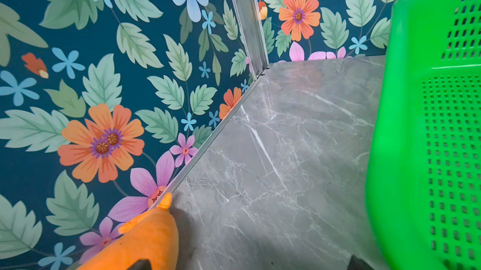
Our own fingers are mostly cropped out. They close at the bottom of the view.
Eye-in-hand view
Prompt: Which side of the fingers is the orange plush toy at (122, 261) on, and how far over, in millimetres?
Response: left 98 millimetres

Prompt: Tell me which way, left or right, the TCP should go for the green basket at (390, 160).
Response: right

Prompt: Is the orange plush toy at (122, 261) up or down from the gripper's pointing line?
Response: down

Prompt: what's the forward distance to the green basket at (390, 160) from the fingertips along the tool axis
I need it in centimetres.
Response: approx. 2.9 centimetres

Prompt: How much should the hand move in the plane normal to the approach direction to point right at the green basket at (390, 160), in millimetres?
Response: right 70 millimetres; up 39 millimetres

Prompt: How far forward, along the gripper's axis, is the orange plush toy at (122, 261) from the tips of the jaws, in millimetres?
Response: approx. 41 millimetres

